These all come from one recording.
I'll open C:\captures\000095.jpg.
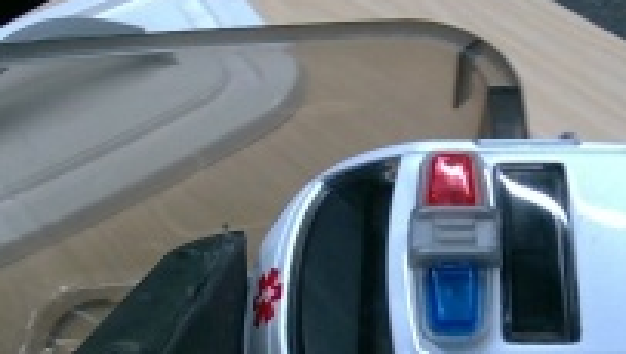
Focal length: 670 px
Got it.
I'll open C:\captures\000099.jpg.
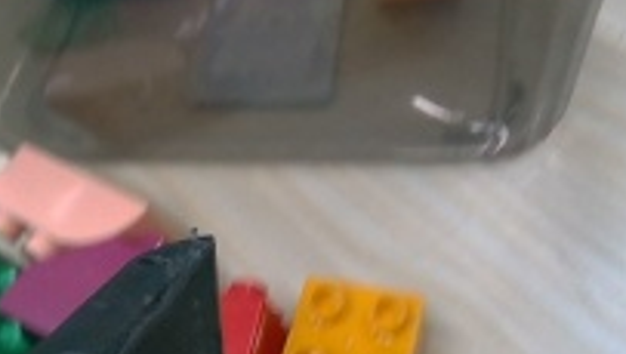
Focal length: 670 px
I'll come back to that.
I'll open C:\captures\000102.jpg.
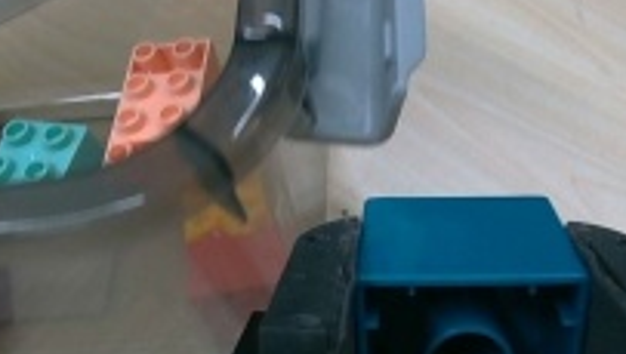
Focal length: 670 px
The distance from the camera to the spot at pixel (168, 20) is 32.6 centimetres.
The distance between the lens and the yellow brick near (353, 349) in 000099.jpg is 16.1 centimetres.
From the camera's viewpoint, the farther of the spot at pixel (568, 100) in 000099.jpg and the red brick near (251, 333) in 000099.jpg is the spot at pixel (568, 100) in 000099.jpg.
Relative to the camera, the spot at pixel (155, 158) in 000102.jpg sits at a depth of 10.5 centimetres.
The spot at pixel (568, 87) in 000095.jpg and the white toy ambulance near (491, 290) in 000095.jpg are 32.7 centimetres apart.
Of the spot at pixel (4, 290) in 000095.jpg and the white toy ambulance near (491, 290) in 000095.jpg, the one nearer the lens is the white toy ambulance near (491, 290) in 000095.jpg.
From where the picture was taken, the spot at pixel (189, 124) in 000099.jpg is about 21.6 centimetres away.
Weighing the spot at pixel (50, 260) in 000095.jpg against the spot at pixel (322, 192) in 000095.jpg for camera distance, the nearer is the spot at pixel (322, 192) in 000095.jpg.
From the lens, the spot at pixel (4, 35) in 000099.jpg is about 25.9 centimetres away.
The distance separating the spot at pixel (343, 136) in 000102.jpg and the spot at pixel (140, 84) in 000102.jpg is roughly 15.0 centimetres.
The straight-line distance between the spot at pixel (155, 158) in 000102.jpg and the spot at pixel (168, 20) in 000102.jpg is 23.5 centimetres.
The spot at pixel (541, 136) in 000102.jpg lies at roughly 24.9 centimetres from the camera.
